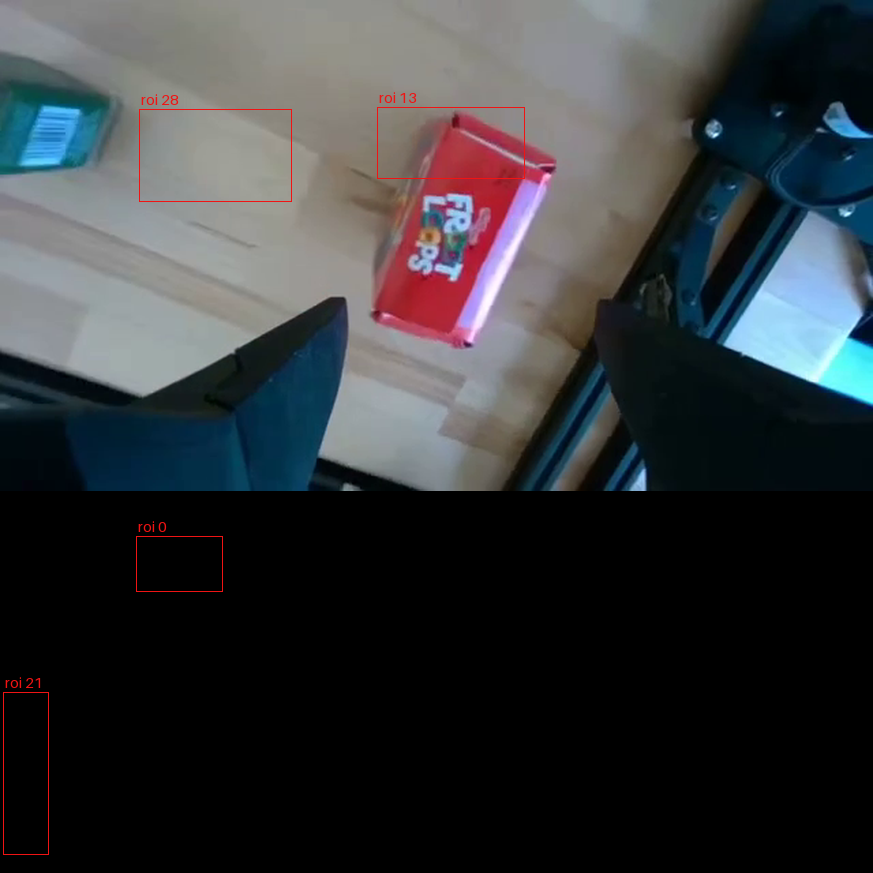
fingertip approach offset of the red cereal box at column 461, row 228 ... 0.041 meters
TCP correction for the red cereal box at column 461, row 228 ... 0.002 meters left / 0.009 meters up
